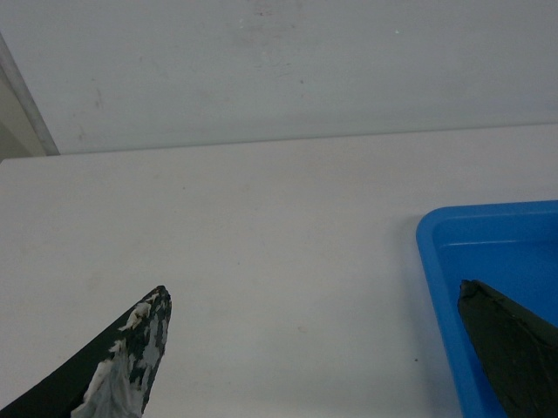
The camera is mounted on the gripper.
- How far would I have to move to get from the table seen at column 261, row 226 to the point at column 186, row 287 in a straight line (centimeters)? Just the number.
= 9.7
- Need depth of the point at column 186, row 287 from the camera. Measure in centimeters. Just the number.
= 33.4
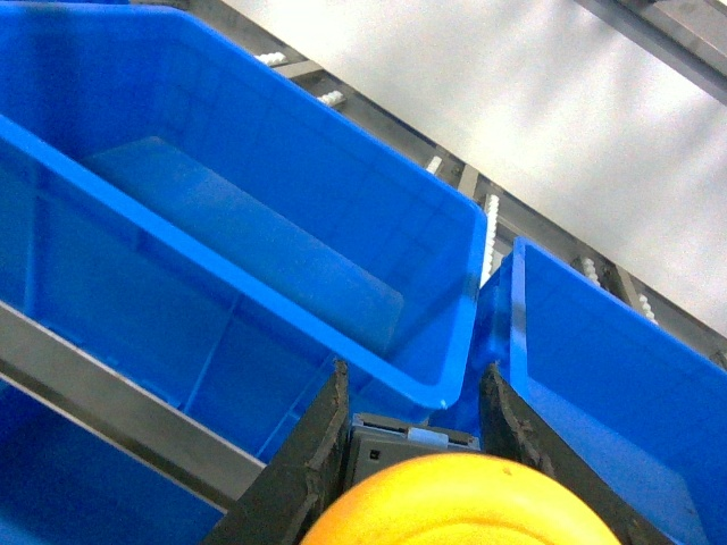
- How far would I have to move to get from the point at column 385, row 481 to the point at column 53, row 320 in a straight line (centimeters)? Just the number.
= 35.9
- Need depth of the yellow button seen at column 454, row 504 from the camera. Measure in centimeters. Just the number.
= 6.0
